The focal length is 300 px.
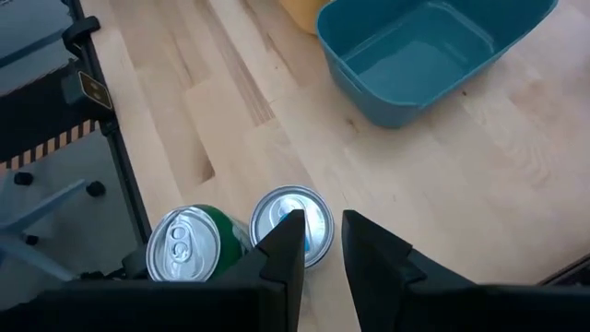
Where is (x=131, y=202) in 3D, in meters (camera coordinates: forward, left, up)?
(0.349, 0.193, -0.040)

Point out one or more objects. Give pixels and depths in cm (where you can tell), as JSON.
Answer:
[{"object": "green can", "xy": [188, 244], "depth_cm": 19.6}, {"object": "blue can", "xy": [317, 223]}]

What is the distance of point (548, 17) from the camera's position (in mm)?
353

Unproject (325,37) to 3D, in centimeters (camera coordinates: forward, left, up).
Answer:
(31.5, -3.2, 13.9)

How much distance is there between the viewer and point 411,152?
32.2 cm

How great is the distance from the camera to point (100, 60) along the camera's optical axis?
43.2cm

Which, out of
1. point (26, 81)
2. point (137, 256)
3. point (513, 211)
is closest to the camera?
point (513, 211)

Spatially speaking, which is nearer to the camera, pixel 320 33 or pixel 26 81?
pixel 320 33

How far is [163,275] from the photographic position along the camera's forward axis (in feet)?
0.627

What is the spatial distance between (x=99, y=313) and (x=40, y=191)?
1.687 m

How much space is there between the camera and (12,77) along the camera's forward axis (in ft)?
5.162

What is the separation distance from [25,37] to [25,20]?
0.128 metres

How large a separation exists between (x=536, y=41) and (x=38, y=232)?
168.2 cm

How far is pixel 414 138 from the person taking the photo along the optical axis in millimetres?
327

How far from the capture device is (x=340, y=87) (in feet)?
1.137

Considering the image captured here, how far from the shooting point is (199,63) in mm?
404

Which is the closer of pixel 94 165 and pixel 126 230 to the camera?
pixel 126 230

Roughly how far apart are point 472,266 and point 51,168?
1663 millimetres
